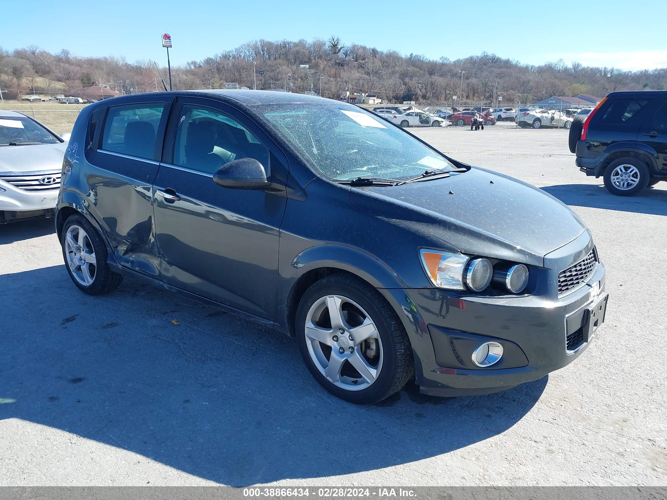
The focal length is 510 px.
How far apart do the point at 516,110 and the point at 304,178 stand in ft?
190

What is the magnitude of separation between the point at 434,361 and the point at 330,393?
2.48 feet

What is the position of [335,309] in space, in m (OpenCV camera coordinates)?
(0.01, 0.34, 2.94)

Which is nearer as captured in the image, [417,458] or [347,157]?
[417,458]

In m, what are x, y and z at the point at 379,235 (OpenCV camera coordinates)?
(0.25, -0.08, 2.74)

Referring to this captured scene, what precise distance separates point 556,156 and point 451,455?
1661 centimetres

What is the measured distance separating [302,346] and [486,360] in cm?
111

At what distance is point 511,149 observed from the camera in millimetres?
20031

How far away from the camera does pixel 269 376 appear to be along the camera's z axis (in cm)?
333

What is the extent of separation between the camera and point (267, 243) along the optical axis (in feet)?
10.4

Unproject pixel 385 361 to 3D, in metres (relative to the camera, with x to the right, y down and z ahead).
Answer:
(0.28, 0.60, 2.77)

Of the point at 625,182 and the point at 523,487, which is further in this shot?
the point at 625,182

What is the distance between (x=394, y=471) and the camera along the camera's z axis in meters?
2.46

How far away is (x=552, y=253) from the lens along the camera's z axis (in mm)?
2799

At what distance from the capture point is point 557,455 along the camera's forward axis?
257cm

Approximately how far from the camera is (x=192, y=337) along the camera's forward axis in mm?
3891

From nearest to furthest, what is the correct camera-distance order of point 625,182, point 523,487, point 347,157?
point 523,487, point 347,157, point 625,182

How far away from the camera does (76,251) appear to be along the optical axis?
15.7ft

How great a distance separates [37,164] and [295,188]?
217 inches

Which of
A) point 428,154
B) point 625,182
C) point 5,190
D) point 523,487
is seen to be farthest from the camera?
point 625,182

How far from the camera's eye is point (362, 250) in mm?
2756

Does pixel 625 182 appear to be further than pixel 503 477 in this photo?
Yes

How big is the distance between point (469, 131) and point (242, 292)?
35.9 metres
